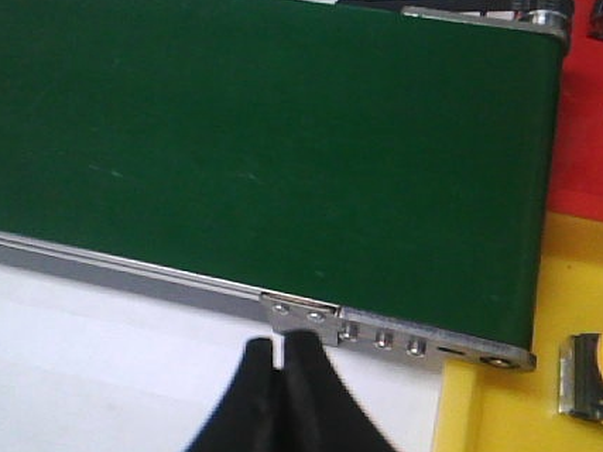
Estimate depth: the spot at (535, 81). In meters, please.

0.316

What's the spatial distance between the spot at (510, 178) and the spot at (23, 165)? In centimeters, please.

22.2

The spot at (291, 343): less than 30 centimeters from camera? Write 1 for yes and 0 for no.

1

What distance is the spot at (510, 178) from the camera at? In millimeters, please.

301

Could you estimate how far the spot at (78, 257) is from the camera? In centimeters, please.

30.8

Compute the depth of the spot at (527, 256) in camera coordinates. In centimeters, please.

29.0

